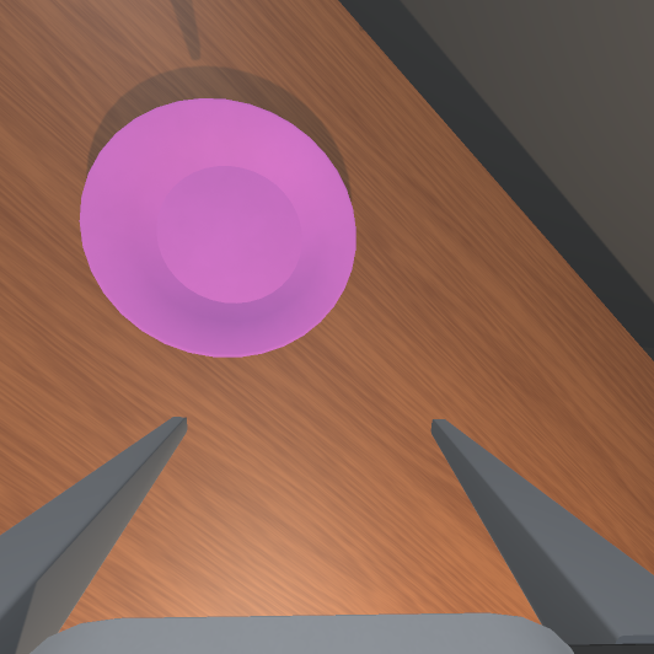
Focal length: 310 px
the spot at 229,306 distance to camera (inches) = 10.6
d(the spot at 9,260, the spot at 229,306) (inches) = 6.5
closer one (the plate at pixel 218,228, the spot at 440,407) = plate at pixel 218,228
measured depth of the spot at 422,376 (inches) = 12.7
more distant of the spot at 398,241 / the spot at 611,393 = spot at 611,393
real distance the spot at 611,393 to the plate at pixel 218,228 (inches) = 19.4
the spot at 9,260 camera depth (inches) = 9.2
